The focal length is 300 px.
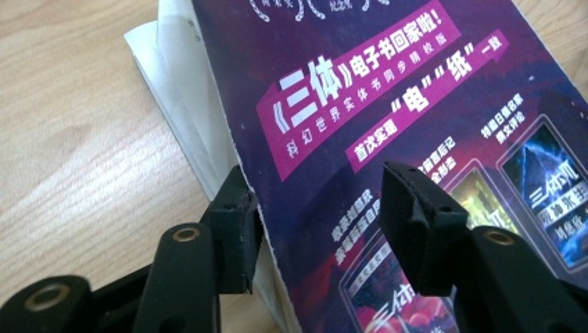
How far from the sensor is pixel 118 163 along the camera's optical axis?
0.121 m

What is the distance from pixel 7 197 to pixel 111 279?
0.050 m

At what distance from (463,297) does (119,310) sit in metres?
0.074

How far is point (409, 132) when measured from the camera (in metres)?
0.137

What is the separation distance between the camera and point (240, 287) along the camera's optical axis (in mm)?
76

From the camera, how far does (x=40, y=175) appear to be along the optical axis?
11.6 centimetres

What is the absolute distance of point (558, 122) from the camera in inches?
5.96

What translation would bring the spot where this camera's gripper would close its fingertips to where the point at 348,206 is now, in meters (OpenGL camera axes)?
(0.010, -0.006, 0.008)

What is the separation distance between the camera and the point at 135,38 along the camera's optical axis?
131 mm

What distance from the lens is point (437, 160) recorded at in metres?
0.135

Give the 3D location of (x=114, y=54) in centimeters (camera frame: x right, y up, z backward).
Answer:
(-7.8, 4.9, -13.0)

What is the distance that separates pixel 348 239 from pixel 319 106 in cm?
5.6

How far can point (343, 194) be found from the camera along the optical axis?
0.106 meters

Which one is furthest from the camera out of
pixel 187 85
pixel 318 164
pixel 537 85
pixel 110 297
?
pixel 537 85

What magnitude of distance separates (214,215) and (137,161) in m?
0.069

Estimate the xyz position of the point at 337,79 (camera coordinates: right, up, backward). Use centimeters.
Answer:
(1.9, 3.9, -13.4)

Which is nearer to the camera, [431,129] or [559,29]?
[431,129]

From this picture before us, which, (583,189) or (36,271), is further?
(583,189)

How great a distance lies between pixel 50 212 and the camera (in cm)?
11.4

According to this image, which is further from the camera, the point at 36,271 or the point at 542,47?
the point at 542,47

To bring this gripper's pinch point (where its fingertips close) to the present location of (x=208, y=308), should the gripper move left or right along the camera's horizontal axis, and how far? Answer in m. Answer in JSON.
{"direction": "left", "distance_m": 0.023}

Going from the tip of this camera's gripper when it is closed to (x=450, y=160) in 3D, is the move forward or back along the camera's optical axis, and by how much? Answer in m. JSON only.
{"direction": "forward", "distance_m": 0.024}

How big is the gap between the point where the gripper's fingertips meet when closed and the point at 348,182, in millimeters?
11

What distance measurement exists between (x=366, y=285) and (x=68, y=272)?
0.109 metres

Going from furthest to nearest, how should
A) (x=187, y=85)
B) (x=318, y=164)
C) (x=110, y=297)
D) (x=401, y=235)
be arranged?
(x=187, y=85) > (x=318, y=164) > (x=401, y=235) > (x=110, y=297)

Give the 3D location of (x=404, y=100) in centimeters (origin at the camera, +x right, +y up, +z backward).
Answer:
(5.1, 3.1, -13.9)

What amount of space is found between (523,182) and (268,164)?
0.124m
